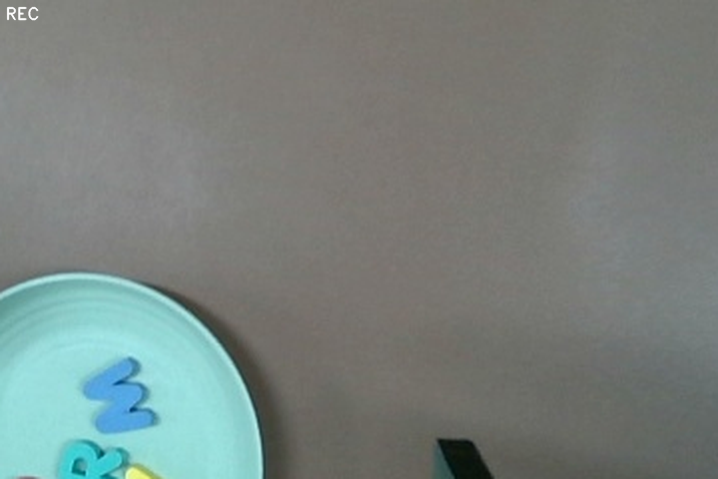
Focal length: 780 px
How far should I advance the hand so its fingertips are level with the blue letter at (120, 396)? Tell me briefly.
25.5 centimetres.
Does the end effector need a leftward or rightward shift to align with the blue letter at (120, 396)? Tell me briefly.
Going by the photo, left.
